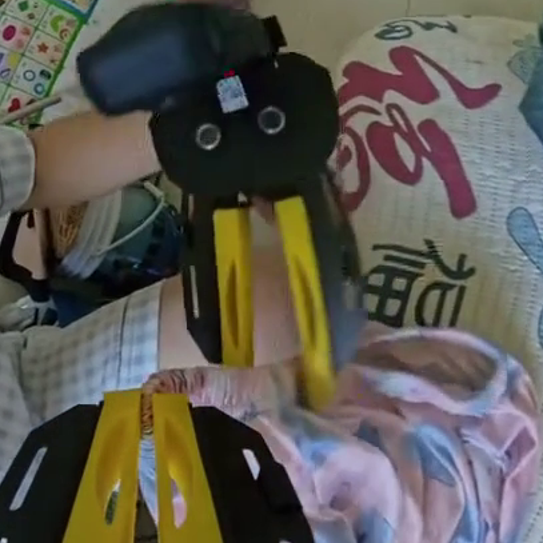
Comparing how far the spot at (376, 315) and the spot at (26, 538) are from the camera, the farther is the spot at (376, 315).
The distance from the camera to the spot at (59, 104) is 102.5 cm.
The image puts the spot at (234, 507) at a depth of 7.0 cm.
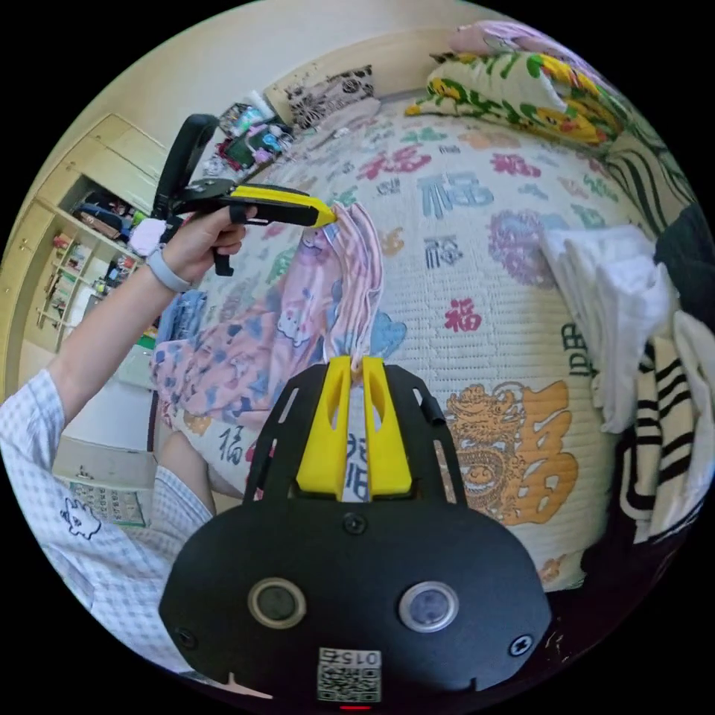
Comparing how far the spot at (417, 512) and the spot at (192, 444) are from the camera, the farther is the spot at (192, 444).
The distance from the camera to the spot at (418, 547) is 3.9 cm.
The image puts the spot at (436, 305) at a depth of 30.1 cm.
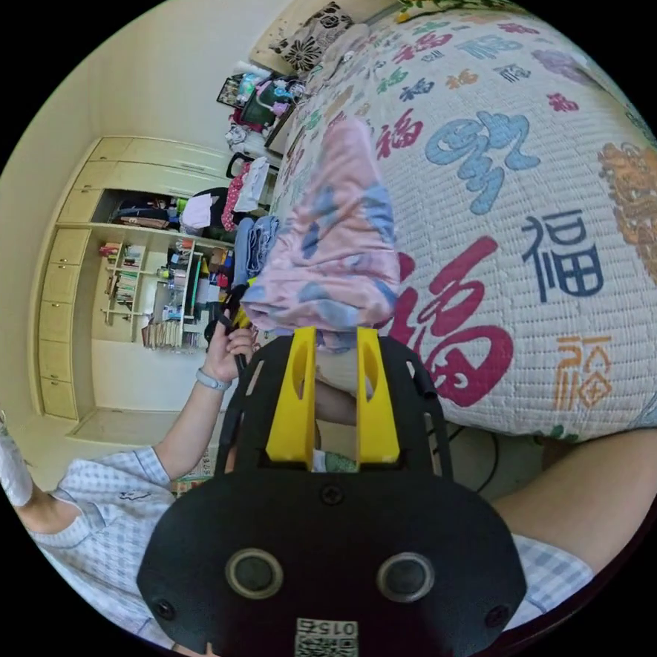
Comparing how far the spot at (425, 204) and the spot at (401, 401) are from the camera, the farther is the spot at (425, 204).
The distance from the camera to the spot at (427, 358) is 25.1 cm.
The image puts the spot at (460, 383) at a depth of 21.4 cm.
